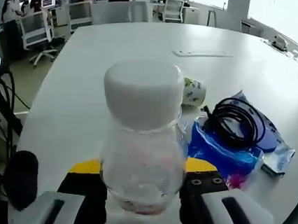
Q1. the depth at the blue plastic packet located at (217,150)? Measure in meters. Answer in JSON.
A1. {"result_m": 0.201}

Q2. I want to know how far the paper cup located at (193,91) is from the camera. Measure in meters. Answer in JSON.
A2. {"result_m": 0.272}

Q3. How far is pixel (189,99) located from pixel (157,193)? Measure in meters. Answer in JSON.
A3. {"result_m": 0.227}

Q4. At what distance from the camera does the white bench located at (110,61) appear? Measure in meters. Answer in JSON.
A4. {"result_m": 0.438}

